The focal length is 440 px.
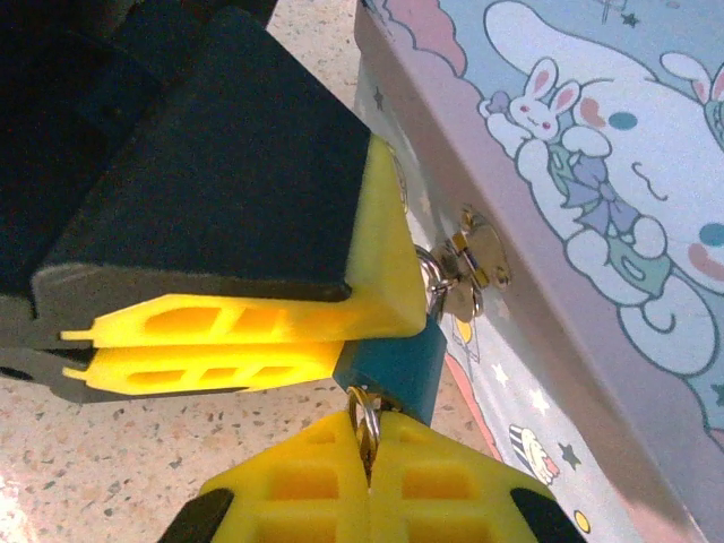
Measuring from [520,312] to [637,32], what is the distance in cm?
9.2

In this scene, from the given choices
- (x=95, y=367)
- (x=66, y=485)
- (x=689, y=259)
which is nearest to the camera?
(x=95, y=367)

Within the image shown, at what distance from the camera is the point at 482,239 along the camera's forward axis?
0.335 ft

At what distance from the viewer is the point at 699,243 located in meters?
0.10

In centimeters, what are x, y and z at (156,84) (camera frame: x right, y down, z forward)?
(-3.2, -3.0, 6.8)

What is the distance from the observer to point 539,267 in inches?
3.53

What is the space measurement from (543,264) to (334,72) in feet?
0.52

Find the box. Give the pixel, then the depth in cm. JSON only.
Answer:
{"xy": [588, 226], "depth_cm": 9.5}

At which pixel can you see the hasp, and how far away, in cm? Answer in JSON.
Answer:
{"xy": [470, 266], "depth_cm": 11.0}

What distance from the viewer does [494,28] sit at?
11.7 cm

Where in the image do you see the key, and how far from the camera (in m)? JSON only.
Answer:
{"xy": [364, 424], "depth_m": 0.084}

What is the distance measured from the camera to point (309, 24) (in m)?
0.22

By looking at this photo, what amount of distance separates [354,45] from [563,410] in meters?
0.19

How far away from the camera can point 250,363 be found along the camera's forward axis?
8.4 centimetres

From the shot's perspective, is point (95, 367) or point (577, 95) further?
point (577, 95)

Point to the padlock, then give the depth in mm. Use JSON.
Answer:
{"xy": [394, 364], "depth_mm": 89}

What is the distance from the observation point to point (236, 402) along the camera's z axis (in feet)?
0.47

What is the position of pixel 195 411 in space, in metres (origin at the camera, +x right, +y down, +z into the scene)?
(-0.054, 0.043, 0.141)

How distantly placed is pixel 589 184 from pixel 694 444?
2.19 inches

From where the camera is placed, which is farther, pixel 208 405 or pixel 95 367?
pixel 208 405

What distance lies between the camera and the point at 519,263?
0.09 metres
